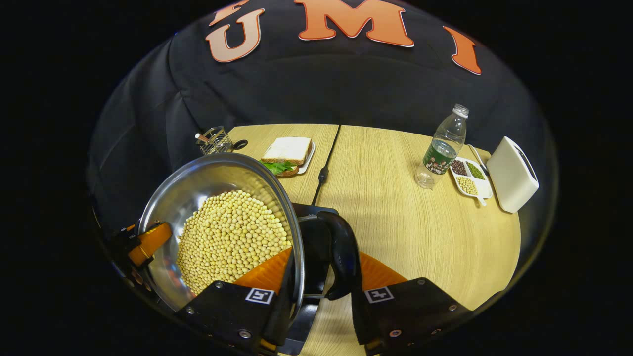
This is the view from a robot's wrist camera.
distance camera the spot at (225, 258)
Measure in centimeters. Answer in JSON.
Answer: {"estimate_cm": 15}
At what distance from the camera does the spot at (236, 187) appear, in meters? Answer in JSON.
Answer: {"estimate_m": 0.20}
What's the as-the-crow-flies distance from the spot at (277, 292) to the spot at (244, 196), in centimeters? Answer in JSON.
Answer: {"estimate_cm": 16}
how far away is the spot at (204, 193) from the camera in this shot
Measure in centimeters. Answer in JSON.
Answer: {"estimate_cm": 20}
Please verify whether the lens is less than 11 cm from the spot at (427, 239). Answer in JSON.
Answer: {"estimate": false}
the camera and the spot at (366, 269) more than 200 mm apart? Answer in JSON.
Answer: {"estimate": false}
